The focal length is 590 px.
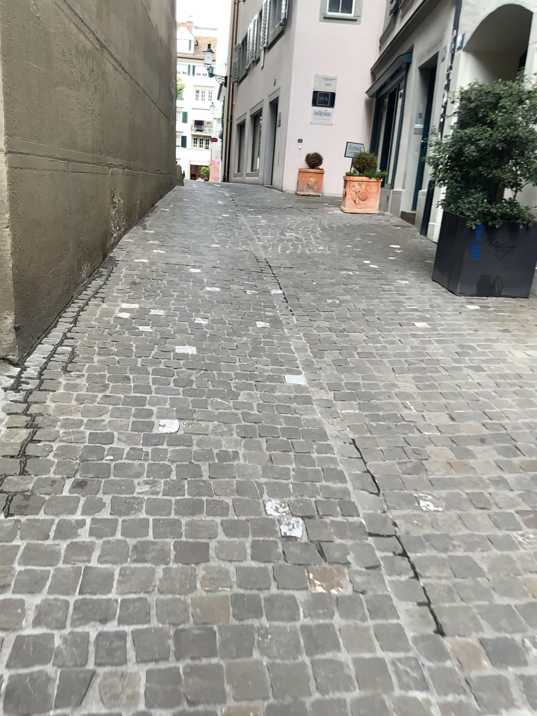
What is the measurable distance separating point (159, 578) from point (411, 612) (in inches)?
28.4

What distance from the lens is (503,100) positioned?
13.9ft

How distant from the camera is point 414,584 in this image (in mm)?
1793

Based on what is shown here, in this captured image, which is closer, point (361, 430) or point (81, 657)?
point (81, 657)

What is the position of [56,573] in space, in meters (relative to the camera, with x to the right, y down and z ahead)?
(-0.59, 0.62, 1.65)

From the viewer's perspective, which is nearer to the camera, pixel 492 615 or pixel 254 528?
pixel 492 615

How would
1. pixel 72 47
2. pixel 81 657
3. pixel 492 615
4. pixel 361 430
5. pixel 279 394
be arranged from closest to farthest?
pixel 81 657 → pixel 492 615 → pixel 361 430 → pixel 279 394 → pixel 72 47

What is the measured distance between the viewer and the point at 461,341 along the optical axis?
371cm

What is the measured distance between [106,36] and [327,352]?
11.2 ft

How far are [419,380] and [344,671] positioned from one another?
1.89m

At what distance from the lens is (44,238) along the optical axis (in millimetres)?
3068

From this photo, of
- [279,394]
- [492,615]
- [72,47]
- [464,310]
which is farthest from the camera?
[464,310]

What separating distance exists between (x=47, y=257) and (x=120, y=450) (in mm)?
1371

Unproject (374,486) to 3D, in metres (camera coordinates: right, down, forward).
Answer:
(0.41, 0.52, 2.25)

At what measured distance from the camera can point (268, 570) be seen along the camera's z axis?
1762mm

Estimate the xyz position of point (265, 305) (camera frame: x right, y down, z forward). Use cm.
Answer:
(-1, -32, 425)

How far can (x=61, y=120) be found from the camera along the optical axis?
3.45 meters

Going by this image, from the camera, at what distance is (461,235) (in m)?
4.78

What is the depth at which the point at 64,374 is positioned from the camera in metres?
2.79

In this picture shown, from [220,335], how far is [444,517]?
6.05 ft

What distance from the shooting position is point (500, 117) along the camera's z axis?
13.9 feet

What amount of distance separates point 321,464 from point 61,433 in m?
1.02
